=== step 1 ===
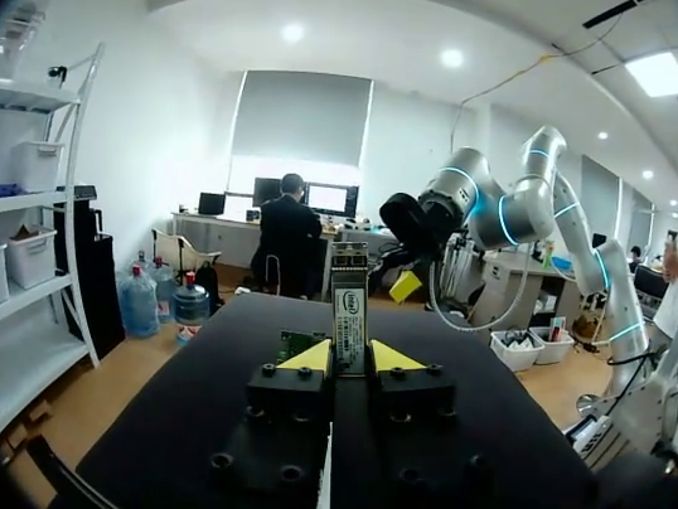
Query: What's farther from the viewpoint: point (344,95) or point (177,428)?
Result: point (344,95)
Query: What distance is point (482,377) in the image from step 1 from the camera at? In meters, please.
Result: 0.45 m
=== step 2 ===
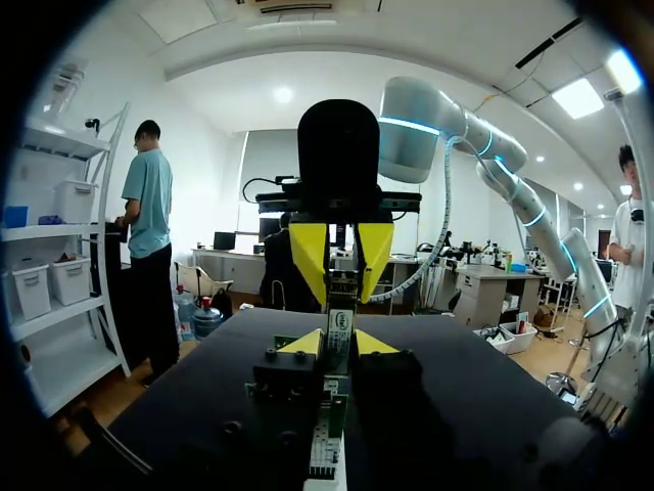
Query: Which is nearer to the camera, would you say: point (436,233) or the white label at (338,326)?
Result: the white label at (338,326)
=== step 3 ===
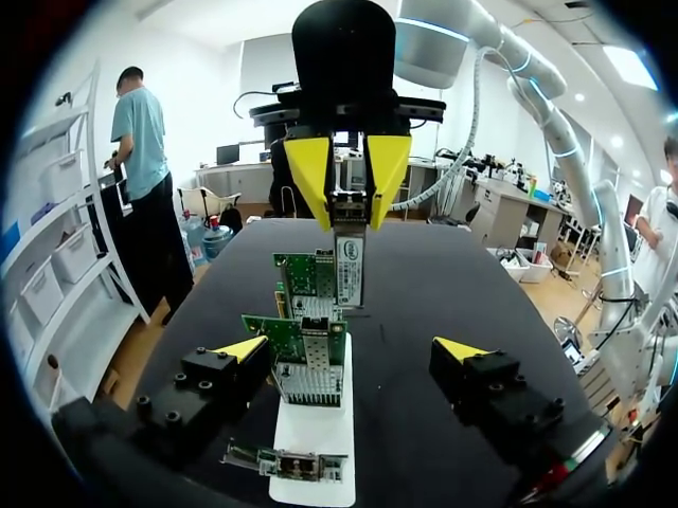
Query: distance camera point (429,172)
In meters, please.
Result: 2.57 m
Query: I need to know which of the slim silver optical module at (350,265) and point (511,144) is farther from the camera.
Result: point (511,144)
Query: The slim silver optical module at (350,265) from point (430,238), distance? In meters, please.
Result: 0.50 m
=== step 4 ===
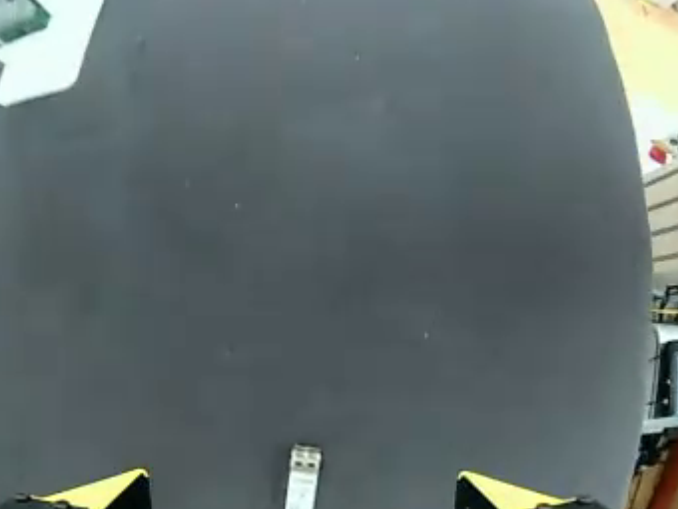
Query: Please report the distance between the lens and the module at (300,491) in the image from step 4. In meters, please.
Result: 0.18 m
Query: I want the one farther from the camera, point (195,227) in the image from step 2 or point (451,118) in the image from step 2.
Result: point (195,227) in the image from step 2
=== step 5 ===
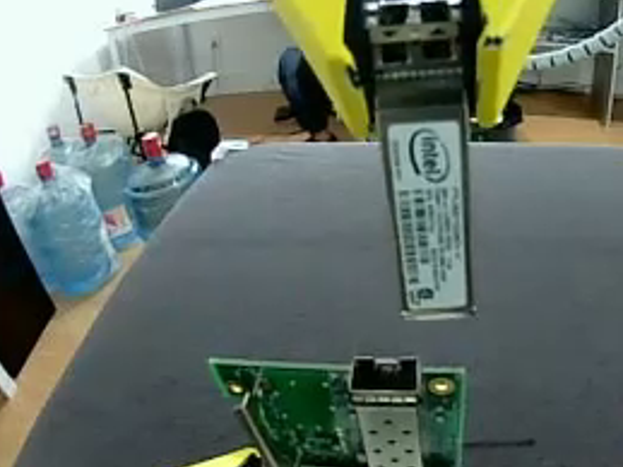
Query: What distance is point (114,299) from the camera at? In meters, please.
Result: 0.41 m
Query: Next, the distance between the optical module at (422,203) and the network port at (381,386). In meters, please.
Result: 0.04 m
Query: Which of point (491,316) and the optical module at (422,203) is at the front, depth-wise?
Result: the optical module at (422,203)
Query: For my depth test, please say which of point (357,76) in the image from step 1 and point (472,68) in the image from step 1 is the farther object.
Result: point (357,76) in the image from step 1
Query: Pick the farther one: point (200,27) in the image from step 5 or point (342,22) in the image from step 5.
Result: point (200,27) in the image from step 5
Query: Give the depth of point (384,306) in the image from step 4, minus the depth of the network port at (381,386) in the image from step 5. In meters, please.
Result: 0.10 m
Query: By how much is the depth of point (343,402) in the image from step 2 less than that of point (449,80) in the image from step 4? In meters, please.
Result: 0.13 m
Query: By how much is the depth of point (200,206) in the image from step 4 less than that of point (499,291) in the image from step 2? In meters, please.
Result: 1.35 m
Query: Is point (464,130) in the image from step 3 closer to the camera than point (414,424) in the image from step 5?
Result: no
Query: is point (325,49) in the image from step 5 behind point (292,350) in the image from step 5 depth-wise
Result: no
